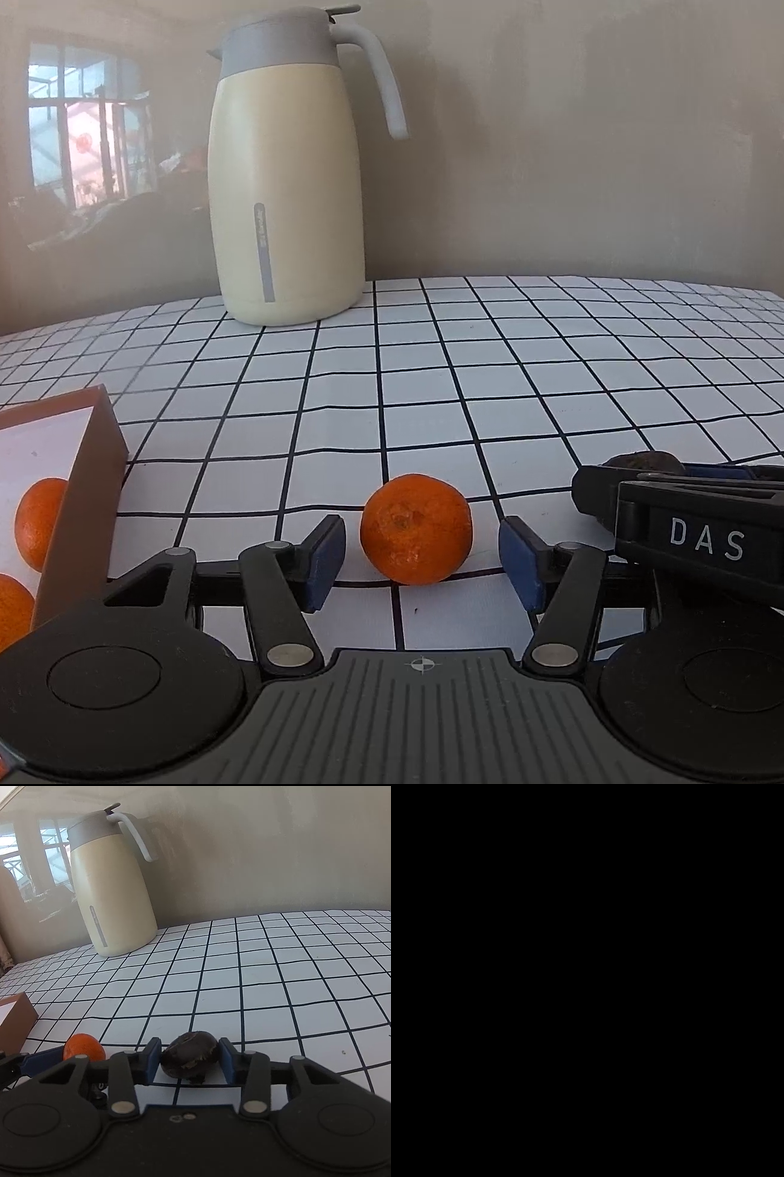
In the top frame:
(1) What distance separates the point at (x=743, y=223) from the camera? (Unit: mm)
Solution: Roughly 445 mm.
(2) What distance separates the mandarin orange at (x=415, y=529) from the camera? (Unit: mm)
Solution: Roughly 133 mm.
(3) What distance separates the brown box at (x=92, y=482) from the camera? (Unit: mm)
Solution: Roughly 164 mm.
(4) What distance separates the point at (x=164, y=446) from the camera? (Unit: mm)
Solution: Roughly 234 mm.
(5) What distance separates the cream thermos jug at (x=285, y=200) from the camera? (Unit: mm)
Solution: Roughly 314 mm.
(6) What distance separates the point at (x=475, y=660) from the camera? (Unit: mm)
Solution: Roughly 57 mm.
